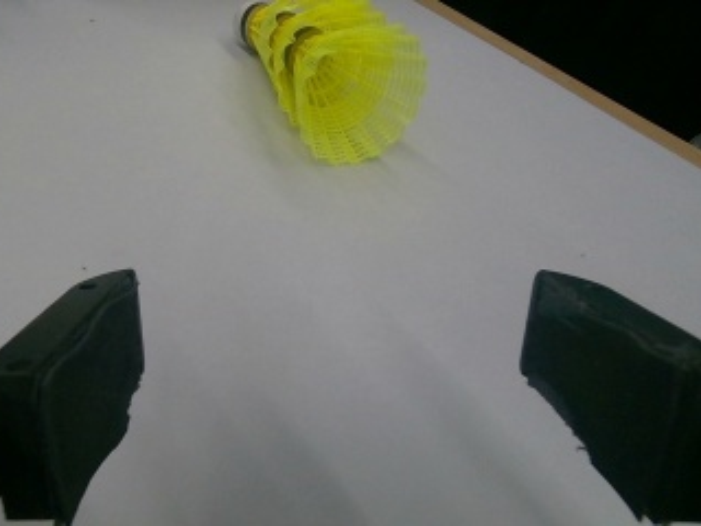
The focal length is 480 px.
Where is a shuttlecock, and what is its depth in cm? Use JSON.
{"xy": [345, 62], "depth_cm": 24.3}
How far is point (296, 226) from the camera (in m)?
0.196
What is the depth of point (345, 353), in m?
0.158
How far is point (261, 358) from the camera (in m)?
0.151
